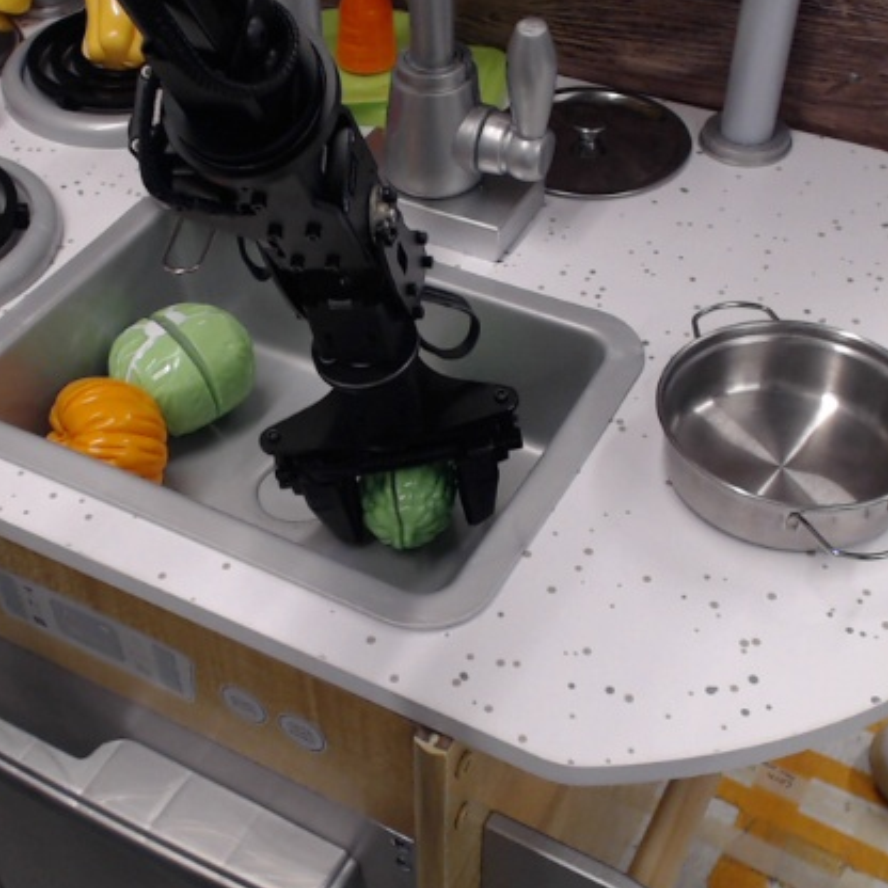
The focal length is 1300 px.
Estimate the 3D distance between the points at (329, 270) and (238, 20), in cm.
15.0
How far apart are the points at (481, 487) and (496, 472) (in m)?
0.011
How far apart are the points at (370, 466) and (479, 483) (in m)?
0.045
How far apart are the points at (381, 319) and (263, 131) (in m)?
0.123
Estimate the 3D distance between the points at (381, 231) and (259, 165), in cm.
7.9
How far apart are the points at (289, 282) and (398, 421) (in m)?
0.076
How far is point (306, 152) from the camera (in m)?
0.340
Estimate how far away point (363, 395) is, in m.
0.480
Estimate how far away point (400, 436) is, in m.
0.501
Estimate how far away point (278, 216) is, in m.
0.380
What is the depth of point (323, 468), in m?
0.521
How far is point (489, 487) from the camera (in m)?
0.527
